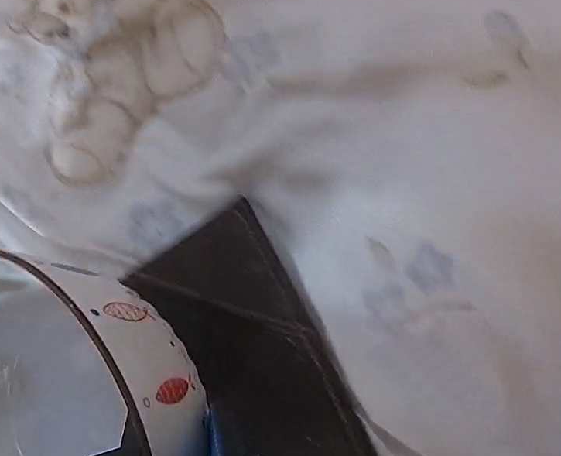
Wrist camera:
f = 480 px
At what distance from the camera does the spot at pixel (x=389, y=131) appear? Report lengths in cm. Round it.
approx. 13 cm

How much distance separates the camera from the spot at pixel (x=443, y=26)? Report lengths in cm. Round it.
approx. 13 cm

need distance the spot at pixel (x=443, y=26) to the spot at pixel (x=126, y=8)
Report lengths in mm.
approx. 123 mm

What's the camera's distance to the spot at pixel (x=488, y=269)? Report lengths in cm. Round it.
approx. 12 cm

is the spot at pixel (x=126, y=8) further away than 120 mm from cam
yes

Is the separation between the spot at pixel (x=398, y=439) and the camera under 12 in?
yes

